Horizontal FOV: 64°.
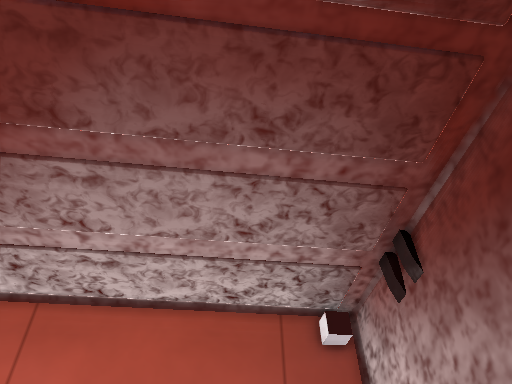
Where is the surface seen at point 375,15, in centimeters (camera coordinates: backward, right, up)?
(-51.3, 15.1, 22.2)

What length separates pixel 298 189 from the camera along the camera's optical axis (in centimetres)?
73.3

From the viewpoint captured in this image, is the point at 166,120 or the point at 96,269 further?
the point at 96,269

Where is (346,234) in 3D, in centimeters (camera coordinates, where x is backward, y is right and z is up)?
(-83.2, 18.5, -8.7)

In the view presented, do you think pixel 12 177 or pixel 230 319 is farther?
pixel 230 319

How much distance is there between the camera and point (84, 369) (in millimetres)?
902

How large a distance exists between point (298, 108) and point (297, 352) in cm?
64.8

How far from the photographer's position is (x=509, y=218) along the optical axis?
55.9 centimetres

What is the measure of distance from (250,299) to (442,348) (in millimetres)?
466

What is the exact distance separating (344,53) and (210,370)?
0.748 m

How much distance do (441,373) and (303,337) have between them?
39.6 centimetres

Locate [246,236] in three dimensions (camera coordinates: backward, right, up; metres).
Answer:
(-0.831, -0.019, -0.091)

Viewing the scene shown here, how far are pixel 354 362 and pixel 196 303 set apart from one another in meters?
0.417

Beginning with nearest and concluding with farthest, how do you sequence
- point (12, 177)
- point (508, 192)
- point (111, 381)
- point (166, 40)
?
point (166, 40) → point (508, 192) → point (12, 177) → point (111, 381)

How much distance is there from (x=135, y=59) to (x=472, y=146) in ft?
1.735

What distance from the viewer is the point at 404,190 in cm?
74.2

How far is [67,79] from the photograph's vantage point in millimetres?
564

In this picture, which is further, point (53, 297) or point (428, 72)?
point (53, 297)

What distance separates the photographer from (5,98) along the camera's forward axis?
1.917 feet

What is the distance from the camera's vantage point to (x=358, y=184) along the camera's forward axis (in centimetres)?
73.1

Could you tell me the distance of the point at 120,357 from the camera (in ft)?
3.050

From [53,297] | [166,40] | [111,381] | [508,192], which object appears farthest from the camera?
[53,297]

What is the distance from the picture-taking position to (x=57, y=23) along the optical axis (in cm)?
50.8
